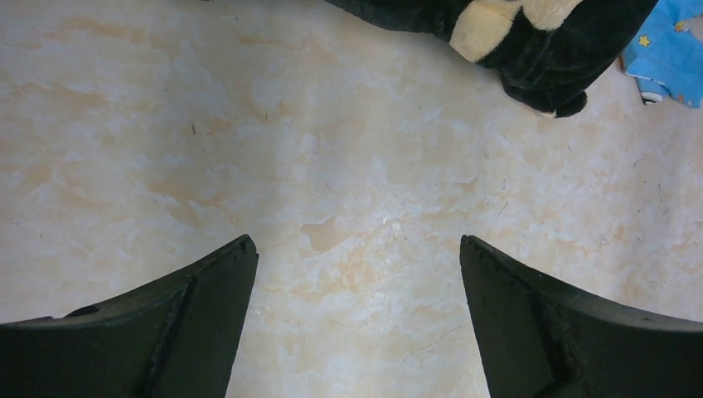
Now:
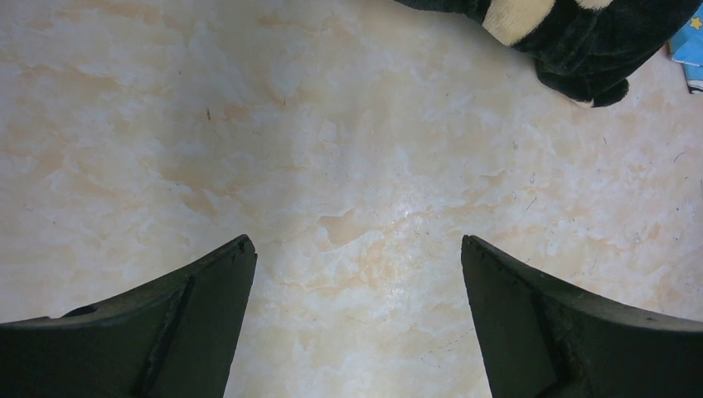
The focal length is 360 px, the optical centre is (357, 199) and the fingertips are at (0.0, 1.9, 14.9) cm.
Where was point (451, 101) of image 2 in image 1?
[424, 113]
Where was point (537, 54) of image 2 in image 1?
[500, 70]
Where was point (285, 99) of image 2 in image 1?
[267, 114]
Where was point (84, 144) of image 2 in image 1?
[71, 158]
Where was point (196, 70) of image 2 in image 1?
[181, 87]
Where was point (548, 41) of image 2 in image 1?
[509, 58]
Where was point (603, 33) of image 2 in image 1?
[558, 51]
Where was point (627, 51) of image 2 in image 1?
[582, 67]
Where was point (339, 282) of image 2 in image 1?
[322, 287]
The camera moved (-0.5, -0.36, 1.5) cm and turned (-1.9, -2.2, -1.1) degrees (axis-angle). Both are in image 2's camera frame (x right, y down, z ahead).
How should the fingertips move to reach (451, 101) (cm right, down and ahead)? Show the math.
Same point in image 1: (424, 113)
Lens distortion: small
Corrected for the turn = (424, 113) rotated by (1.9, 2.2, 1.1) degrees = (441, 101)
Shift in x = 441 - 451 = -10 px
Pixels from centre = 441 - 357 = 84 px
Depth = (focal length * move right - pixels from centre * move ahead) / shift = (360 * (-0.5) - 84 * 1.5) / (-10) = (-180 - 126) / (-10) = -306 / (-10) = 30.6 cm
Right of the camera = (x - centre x) * depth / focal length = (451 - 357) * 30.6 / 360 = 8.0 cm
Down from the camera = (y - centre y) * depth / focal length = (101 - 199) * 30.6 / 360 = -8.3 cm
Offset = (right, down, depth) - fingertips = (8.0, -8.3, 30.6) - (0.0, 1.9, 14.9) = (8.0, -10.2, 15.7) cm
Between the fingers? no
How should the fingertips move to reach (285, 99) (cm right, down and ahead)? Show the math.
Same point in image 1: (267, 114)
Lens distortion: small
Corrected for the turn = (267, 114) rotated by (1.9, 2.2, 1.1) degrees = (283, 101)
Shift in x = 283 - 285 = -2 px, too small to triangulate
Depth by eye ~ 27.3 cm
Right of the camera = (x - centre x) * depth / focal length = (285 - 357) * 27.3 / 360 = -5.5 cm
Down from the camera = (y - centre y) * depth / focal length = (99 - 199) * 27.3 / 360 = -7.6 cm
Offset = (right, down, depth) - fingertips = (-5.5, -7.6, 27.3) - (0.0, 1.9, 14.9) = (-5.5, -9.5, 12.4) cm
Between the fingers? no
